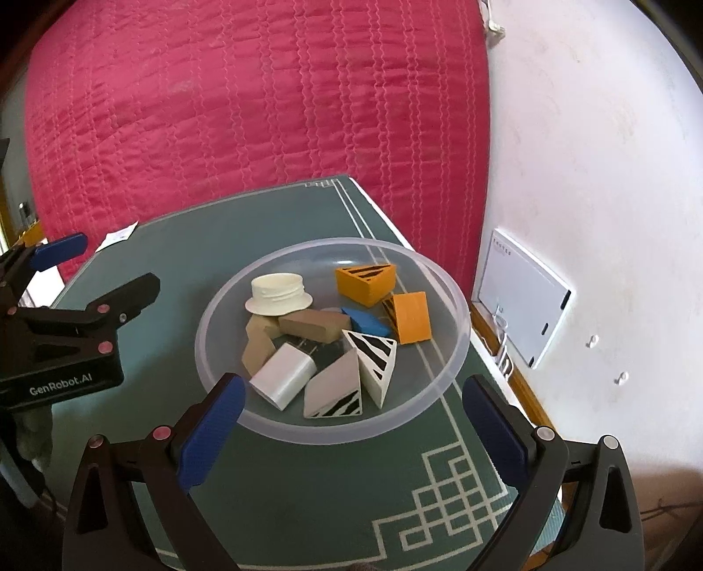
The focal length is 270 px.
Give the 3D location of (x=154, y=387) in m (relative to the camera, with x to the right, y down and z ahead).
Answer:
(-0.184, 0.085, 0.193)

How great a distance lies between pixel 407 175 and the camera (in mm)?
748

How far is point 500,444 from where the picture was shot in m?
0.07

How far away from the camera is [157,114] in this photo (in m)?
0.47

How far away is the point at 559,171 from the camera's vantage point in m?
0.50

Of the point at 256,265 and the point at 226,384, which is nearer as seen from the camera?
the point at 226,384

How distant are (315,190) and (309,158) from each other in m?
0.17

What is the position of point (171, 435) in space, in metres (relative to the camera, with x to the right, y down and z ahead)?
(-0.055, 0.042, 0.060)

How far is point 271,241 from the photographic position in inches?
15.59

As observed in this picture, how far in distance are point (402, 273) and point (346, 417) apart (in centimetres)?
17.0

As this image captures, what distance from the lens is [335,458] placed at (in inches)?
5.96

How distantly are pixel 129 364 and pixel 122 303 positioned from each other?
175mm

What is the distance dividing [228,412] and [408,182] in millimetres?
809

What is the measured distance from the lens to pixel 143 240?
50.0cm

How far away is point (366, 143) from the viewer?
2.228ft

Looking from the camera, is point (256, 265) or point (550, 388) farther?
point (550, 388)

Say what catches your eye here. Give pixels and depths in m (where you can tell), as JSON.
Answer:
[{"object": "clear plastic bowl", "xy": [444, 281]}, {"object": "cream screw lid", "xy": [278, 293], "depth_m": 0.225}, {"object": "red quilted bed", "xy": [242, 110], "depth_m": 0.550}, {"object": "green table mat", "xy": [185, 246], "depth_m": 0.426}, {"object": "white wall", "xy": [593, 176]}, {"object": "white block", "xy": [286, 374], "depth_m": 0.180}]

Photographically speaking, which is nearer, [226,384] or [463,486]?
[226,384]
